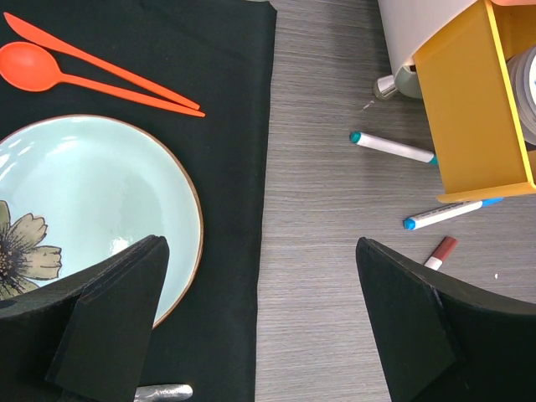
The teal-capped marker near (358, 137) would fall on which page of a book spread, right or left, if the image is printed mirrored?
left
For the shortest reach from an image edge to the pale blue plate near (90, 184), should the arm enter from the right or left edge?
left
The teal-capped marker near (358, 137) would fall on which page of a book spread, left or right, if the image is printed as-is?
right
